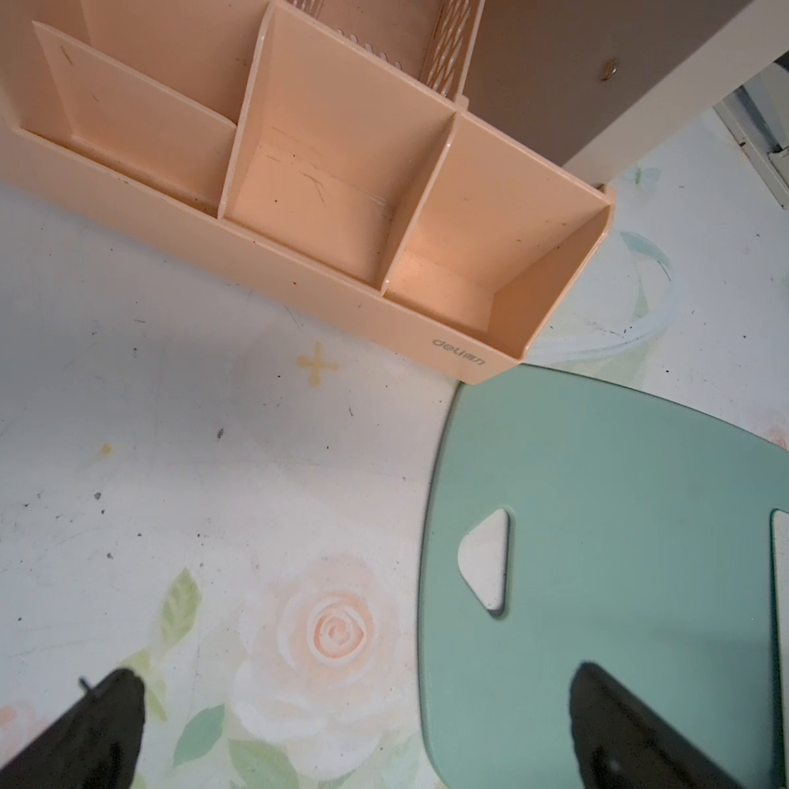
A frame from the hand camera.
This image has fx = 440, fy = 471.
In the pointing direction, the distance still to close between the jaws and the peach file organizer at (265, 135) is 7.4 in.
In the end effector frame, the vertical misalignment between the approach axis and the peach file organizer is 4.1 in up.
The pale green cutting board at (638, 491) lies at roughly 12.0 in from the camera.
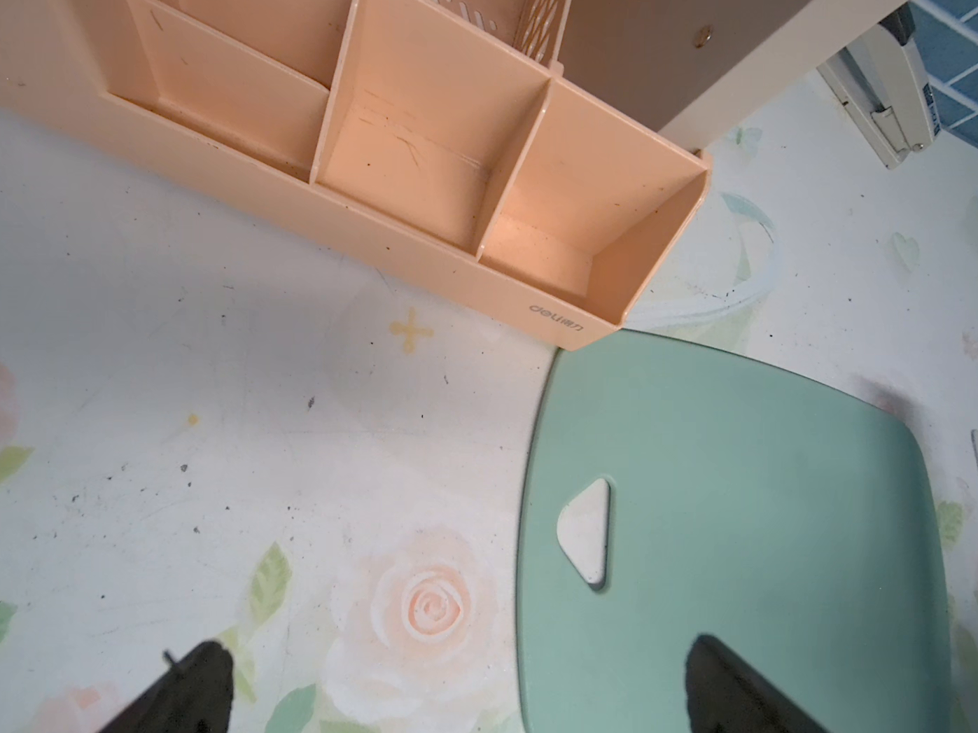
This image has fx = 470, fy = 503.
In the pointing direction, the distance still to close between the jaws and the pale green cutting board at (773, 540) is 6.6 in.
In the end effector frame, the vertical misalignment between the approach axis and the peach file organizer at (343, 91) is 3.8 in up.
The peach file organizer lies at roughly 7.9 in from the camera.
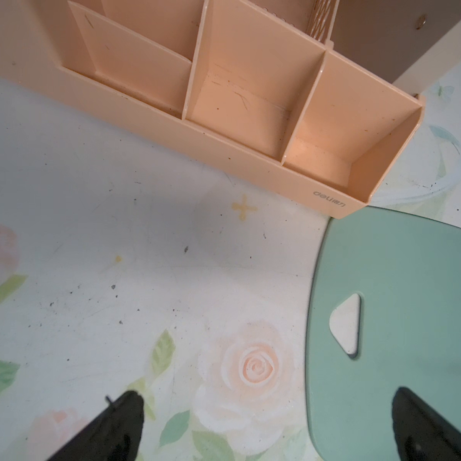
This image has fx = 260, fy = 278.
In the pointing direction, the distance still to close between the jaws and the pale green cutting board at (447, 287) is 7.1 in.
